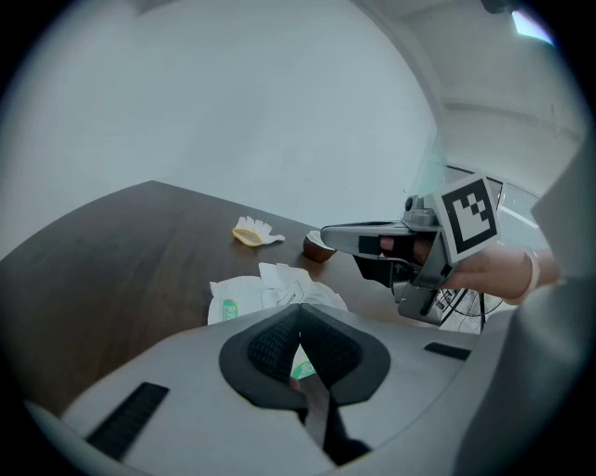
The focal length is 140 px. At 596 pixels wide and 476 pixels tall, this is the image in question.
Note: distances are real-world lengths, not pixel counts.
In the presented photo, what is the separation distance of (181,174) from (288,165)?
53.3 centimetres

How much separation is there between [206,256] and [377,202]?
1328mm

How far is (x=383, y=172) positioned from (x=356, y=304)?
1.187 metres

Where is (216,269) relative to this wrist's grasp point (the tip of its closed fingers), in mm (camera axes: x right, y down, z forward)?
(-153, 2, 112)

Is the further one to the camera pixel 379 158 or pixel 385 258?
pixel 379 158

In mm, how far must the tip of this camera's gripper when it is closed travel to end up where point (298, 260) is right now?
273

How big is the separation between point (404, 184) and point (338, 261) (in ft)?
4.608

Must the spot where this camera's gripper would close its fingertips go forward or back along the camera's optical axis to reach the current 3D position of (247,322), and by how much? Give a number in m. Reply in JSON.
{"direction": "back", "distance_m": 0.035}

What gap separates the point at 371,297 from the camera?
35.4 cm

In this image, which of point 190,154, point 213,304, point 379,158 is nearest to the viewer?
point 213,304

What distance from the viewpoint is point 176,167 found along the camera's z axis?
47.9cm

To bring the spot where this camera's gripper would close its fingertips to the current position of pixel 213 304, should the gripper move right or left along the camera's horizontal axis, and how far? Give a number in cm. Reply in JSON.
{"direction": "left", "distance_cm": 10.3}

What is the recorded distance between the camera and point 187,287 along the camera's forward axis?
0.161m

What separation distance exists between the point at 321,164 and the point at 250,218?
1.833 ft

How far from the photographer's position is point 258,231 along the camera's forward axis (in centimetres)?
42.4

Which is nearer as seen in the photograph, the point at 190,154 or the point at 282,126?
the point at 190,154

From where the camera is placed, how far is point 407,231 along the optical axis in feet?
0.405

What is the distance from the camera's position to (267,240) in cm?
39.7

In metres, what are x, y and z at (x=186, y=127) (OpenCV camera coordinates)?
(-0.497, -0.485, 0.422)

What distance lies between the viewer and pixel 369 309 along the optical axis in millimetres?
299

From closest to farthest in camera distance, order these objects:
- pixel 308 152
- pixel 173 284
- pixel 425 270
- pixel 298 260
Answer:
pixel 425 270, pixel 173 284, pixel 298 260, pixel 308 152

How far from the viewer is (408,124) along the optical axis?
93.3cm

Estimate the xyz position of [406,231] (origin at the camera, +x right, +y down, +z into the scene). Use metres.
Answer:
(0.109, -0.007, 0.124)

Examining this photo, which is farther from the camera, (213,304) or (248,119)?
(248,119)

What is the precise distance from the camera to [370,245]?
0.472 ft

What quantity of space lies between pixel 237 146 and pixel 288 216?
0.464 m

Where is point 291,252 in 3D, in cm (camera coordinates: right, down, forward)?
(-2.6, 4.4, 41.2)
